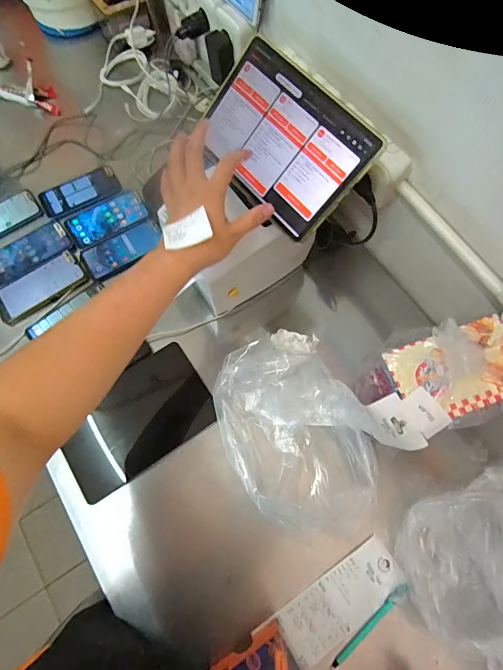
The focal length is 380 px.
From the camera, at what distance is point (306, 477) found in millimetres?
606

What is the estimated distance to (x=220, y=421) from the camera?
61.6 cm

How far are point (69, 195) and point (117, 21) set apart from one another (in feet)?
1.523

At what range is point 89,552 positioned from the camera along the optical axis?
0.585 m

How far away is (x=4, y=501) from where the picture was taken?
278 millimetres

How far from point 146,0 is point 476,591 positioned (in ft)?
4.209

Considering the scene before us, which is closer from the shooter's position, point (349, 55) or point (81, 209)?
point (349, 55)

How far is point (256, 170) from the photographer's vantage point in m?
0.547

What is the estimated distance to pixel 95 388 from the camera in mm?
401

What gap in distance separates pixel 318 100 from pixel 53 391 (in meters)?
0.479

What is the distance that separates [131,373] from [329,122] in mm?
628

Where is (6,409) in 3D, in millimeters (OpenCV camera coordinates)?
(-220, 67, 341)

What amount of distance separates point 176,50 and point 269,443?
931 mm

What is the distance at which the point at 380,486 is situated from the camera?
1.994ft

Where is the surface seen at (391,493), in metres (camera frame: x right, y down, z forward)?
(0.223, 0.252, 0.604)

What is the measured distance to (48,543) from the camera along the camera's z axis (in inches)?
51.87

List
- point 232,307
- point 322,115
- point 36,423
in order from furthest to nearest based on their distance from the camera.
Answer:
point 232,307 > point 322,115 > point 36,423

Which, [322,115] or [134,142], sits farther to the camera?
[134,142]

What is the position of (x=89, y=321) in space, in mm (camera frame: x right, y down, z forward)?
(-166, -14, 389)

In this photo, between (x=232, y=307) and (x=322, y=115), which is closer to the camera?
(x=322, y=115)

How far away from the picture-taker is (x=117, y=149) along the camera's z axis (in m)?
0.854

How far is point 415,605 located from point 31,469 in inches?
20.83

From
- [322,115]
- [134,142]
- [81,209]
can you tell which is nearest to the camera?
[322,115]
